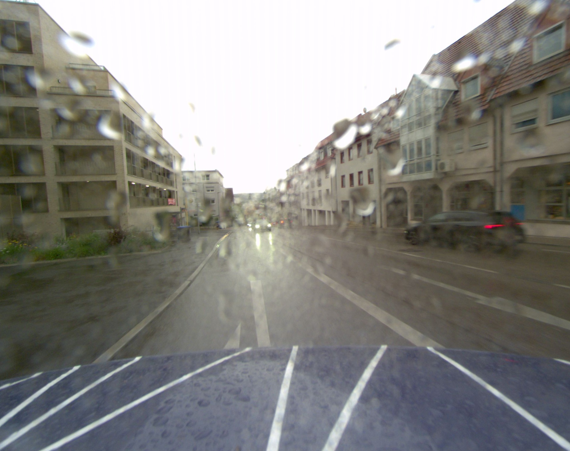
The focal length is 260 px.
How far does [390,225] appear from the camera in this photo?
75.4 feet

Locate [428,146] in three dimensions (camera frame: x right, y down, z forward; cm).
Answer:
(915, -499, 1596)

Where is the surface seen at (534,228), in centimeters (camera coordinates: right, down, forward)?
(714, 8, 715)

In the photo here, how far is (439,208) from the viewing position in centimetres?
2060

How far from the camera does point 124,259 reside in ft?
41.0

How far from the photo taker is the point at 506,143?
11.9 m

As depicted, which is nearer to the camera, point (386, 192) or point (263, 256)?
point (263, 256)

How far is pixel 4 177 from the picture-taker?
20761 mm

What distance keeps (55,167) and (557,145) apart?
3149 centimetres

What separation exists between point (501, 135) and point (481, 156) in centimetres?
130

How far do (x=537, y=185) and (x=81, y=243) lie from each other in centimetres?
2257

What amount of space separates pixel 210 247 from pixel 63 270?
6.26 meters

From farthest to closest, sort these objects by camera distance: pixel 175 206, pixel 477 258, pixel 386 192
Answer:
pixel 175 206 → pixel 386 192 → pixel 477 258

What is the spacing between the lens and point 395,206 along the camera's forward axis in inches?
909

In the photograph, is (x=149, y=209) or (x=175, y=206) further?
(x=175, y=206)

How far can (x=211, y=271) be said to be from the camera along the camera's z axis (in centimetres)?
872

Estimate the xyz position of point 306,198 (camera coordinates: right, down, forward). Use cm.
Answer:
(386, -471, 4436)

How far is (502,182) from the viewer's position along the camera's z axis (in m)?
12.2

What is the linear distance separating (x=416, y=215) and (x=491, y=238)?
595 inches

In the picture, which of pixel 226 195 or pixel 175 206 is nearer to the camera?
pixel 175 206

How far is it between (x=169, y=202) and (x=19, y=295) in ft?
106

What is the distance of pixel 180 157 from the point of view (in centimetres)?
4743

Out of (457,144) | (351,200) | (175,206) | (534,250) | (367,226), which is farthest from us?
(175,206)
